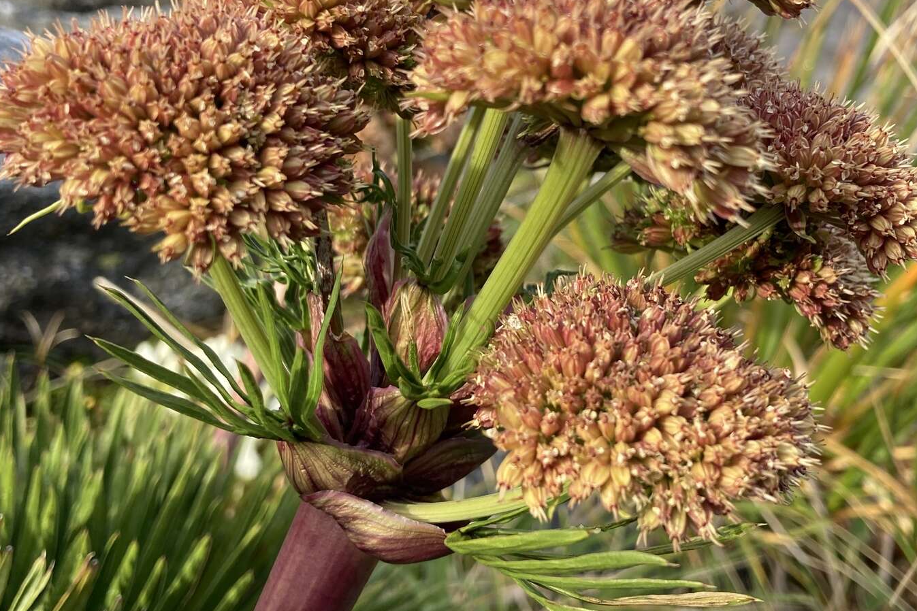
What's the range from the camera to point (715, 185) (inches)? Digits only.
7.8
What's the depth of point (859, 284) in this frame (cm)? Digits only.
23.4
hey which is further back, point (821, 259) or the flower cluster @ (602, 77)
point (821, 259)
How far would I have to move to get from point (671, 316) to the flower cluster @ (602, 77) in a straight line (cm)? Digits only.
4.0
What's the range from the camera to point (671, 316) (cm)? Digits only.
21.6
